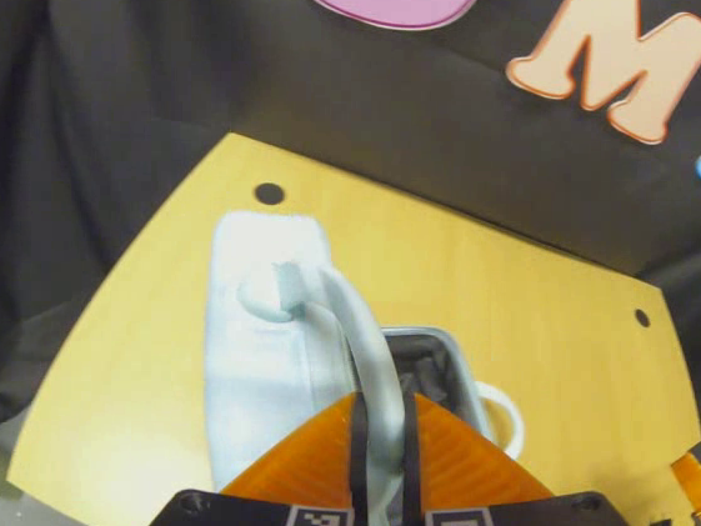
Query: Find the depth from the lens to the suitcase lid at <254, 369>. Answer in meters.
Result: 0.211 m
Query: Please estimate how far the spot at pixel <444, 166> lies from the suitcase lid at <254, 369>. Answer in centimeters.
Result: 57.3 cm
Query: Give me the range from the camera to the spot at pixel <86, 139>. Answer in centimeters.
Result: 69.6 cm
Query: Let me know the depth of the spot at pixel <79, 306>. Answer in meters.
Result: 0.907 m
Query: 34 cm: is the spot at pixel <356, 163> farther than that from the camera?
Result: Yes
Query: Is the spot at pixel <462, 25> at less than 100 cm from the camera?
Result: Yes
